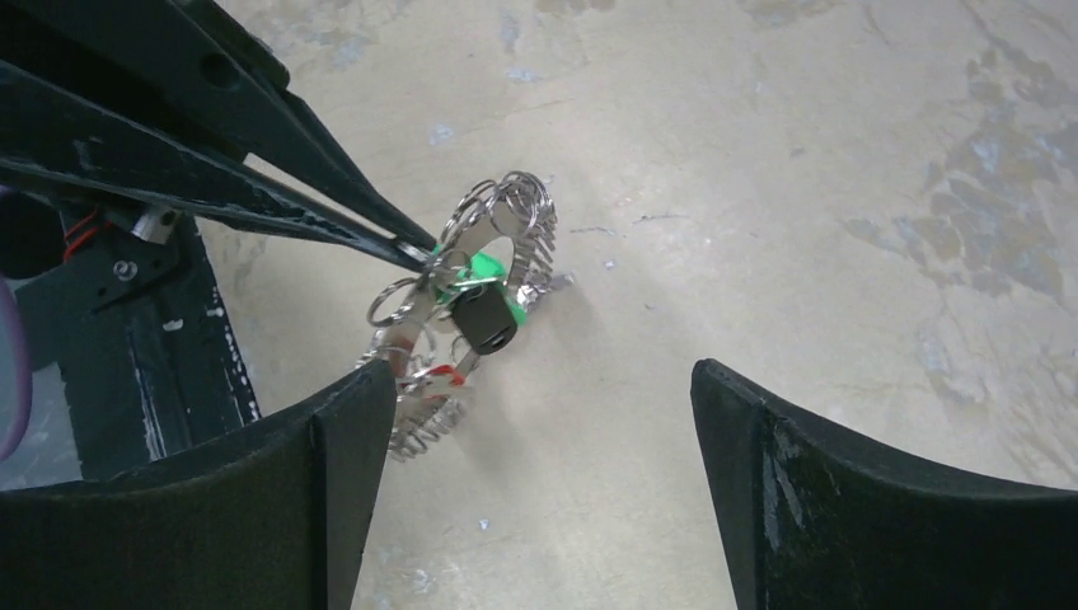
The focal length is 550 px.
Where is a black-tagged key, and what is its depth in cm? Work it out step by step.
Pixel: (481, 314)
Opposite edges: (461, 331), (507, 307)
Span in the image = sqrt((507 - 461)^2 + (331 - 307)^2) = 52 px
True span ≈ 2.0 cm
Depth = focal length * true span / span in the image = 550 * 2.0 / 52 = 21.2 cm
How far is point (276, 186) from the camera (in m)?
0.15
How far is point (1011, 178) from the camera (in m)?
0.32
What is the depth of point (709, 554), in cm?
28.2
